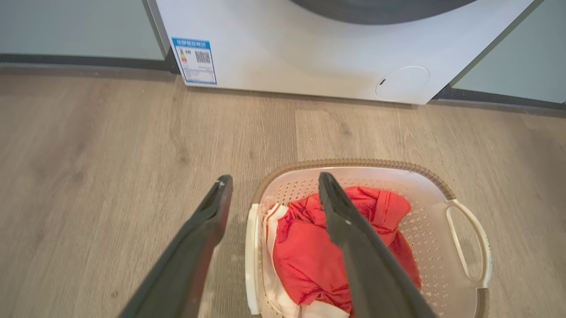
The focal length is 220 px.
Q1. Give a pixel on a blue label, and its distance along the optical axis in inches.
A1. x=194, y=59, 16.5 inches

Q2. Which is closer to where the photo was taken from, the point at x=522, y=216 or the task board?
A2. Task board not found

